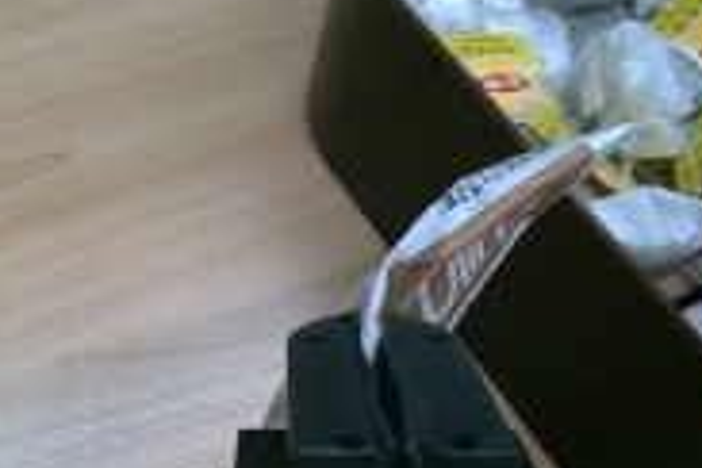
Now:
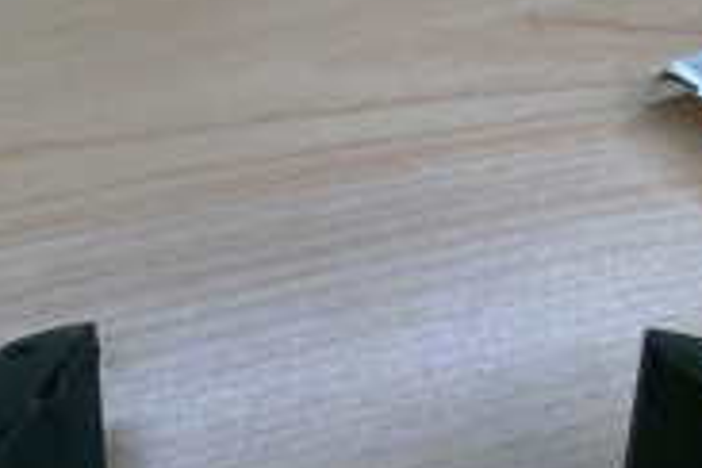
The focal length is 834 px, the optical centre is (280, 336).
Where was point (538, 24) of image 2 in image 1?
[70, 364]
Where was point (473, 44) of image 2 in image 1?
[17, 391]
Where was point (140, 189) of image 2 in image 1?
out of view
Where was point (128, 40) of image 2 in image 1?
out of view
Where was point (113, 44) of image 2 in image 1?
out of view
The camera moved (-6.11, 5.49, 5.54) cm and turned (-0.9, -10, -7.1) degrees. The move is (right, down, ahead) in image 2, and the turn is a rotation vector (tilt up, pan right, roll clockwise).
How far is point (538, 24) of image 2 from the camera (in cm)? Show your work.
Same point in image 1: (70, 364)
Lens distortion: small
With the camera's turn undone = (70, 364) rotated by (0.9, 10, 7.1) degrees = (218, 334)
Parallax in x = 218 - 538 = -320 px
Pixels from centre = 218 - 280 = -62 px
Depth = (focal length × move right - pixels from centre × move ahead) / parallax = (834 × (-6.11) - (-62) × 5.54) / (-320) = (-5095.74 - (-343.48)) / (-320) = -4752.26 / (-320) = 14.9 cm
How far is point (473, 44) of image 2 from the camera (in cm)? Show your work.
Same point in image 1: (17, 391)
Lens distortion: small
With the camera's turn undone = (17, 391) rotated by (0.9, 10, 7.1) degrees = (166, 353)
Parallax in y = 353 - 44 = 309 px
Pixels from centre = 353 - 336 = 17 px
Depth = (focal length × move down - pixels from centre × move ahead) / parallax = (834 × 5.49 - 17 × 5.54) / 309 = (4578.66 - 94.18) / 309 = 4484.48 / 309 = 14.5 cm
